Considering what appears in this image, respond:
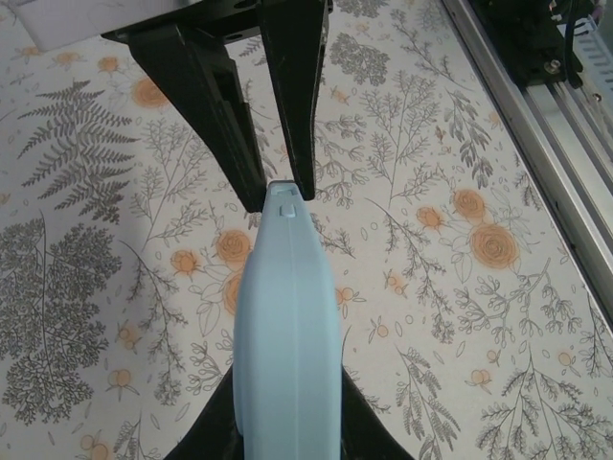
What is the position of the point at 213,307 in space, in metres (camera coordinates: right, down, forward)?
(-0.070, 0.057, 0.305)

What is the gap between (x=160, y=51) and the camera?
13.7 cm

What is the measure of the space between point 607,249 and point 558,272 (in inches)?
1.98

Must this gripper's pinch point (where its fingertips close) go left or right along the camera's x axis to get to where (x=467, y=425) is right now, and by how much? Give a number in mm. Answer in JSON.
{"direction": "right", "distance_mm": 116}

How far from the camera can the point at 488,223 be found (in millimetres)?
360

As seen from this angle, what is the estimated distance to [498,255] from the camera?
34.9cm

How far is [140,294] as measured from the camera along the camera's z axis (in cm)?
30.2

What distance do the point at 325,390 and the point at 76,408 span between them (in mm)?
274

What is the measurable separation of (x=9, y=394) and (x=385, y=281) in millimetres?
279

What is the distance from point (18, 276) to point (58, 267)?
1.16 inches

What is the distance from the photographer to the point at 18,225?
0.312 m

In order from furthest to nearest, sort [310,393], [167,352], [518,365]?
[518,365]
[167,352]
[310,393]

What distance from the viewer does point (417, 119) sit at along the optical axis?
0.398 meters

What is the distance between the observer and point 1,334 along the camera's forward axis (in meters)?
0.279

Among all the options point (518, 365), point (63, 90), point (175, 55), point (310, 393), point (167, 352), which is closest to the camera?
point (310, 393)

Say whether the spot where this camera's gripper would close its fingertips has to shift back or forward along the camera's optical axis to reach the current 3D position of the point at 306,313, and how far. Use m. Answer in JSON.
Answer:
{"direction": "back", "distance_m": 0.028}

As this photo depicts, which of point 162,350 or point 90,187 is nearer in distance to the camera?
point 162,350

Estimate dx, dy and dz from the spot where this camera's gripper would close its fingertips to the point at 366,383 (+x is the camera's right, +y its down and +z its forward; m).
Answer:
(0.047, 0.074, 0.201)

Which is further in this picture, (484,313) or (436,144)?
(436,144)

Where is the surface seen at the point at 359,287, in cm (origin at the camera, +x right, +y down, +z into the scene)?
(4.0, 4.4, 32.4)

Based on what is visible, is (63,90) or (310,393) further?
(63,90)

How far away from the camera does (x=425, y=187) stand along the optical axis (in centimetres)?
36.8

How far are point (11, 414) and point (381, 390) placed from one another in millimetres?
251

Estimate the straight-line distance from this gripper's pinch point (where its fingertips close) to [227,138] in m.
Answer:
0.095

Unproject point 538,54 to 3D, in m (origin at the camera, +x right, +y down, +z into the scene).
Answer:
(0.234, -0.178, 0.432)

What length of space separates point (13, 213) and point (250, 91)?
230mm

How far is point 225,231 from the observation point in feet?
1.084
